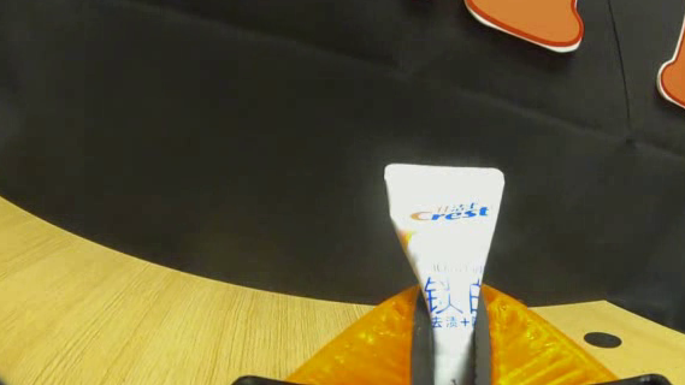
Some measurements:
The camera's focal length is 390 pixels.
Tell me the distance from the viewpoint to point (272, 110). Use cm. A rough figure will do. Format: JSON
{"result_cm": 39}
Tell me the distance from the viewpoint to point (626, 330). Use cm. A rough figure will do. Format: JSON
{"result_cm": 44}
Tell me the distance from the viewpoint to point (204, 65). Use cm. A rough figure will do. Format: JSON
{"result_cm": 37}
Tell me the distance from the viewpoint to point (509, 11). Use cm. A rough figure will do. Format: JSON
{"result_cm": 35}
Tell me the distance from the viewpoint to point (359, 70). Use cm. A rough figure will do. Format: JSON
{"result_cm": 38}
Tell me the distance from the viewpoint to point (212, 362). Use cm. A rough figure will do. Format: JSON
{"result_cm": 32}
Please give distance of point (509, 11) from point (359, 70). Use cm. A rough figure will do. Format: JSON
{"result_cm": 18}
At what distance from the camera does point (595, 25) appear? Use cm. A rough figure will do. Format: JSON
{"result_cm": 35}
